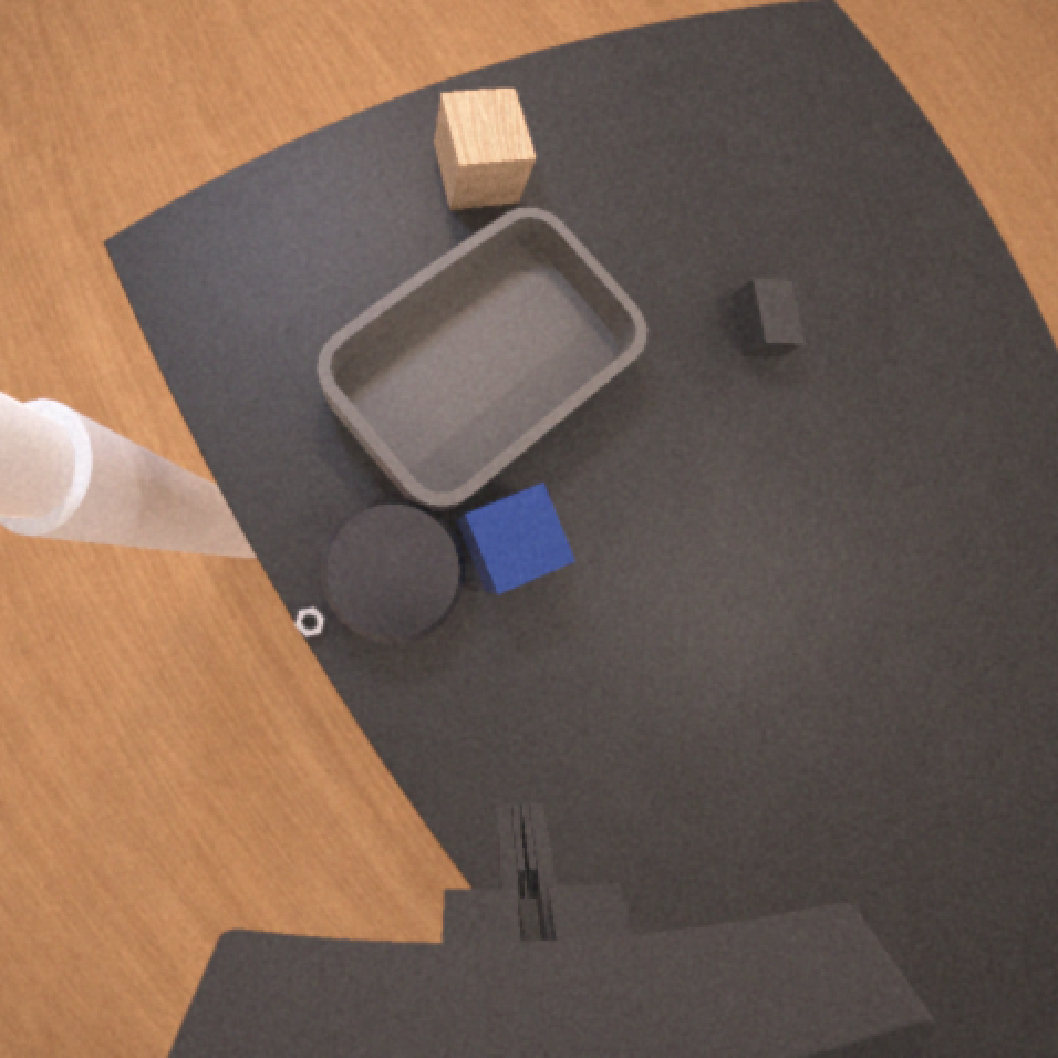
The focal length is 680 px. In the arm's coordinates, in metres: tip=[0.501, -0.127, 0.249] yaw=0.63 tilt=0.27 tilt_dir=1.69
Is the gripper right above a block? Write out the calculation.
Block: pixel (516, 541)
Going straight down, the gripper lands at: (436, 666)
Error right in the image ≈ 0.043 m
Error up in the image ≈ 0.078 m
Image right, in the arm's axes = (cos(yaw), sin(yaw)) = (cos(0.63), sin(0.63)) = (0.808, 0.589)
Image up, in the arm's axes = (-sin(yaw), cos(yaw)) = (-0.589, 0.808)
Move = error right × image right + error up × image up = 0.043 × (0.808, 0.589) + 0.078 × (-0.589, 0.808) = (-0.011, 0.088) m
New position = tip + move = (0.501, -0.127) + (-0.011, 0.088) = (0.490, -0.039) m
Distance to move = √((-0.011)² + 0.088²) = 0.089 m
Lined up (within 0.02 m)? 0.089 ≥ 0.02, so no
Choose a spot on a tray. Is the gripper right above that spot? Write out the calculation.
Tray: pixel (479, 355)
Going straight down, the gripper lands at: (436, 666)
Error right in the image ≈ 0.028 m
Error up in the image ≈ 0.203 m
Image right, in the arm's axes = (cos(yaw), sin(yaw)) = (cos(0.63), sin(0.63)) = (0.808, 0.589)
Image up, in the arm's axes = (-sin(yaw), cos(yaw)) = (-0.589, 0.808)
Move = error right × image right + error up × image up = 0.028 × (0.808, 0.589) + 0.203 × (-0.589, 0.808) = (-0.097, 0.181) m
New position = tip + move = (0.501, -0.127) + (-0.097, 0.181) = (0.404, 0.054) m
Distance to move = √((-0.097)² + 0.181²) = 0.205 m
Lined up (within 0.02 m)? 0.205 ≥ 0.02, so no
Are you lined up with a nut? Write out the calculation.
Nut: pixel (302, 616)
Going straight down, the gripper lands at: (436, 666)
Error right in the image ≈ -0.084 m
Error up in the image ≈ 0.033 m
Image right, in the arm's axes = (cos(yaw), sin(yaw)) = (cos(0.63), sin(0.63)) = (0.808, 0.589)
Image up, in the arm's axes = (-sin(yaw), cos(yaw)) = (-0.589, 0.808)
Move = error right × image right + error up × image up = -0.084 × (0.808, 0.589) + 0.033 × (-0.589, 0.808) = (-0.087, -0.023) m
New position = tip + move = (0.501, -0.127) + (-0.087, -0.023) = (0.414, -0.150) m
Distance to move = √((-0.087)² + (-0.023)²) = 0.090 m
Lined up (within 0.02 m)? 0.090 ≥ 0.02, so no
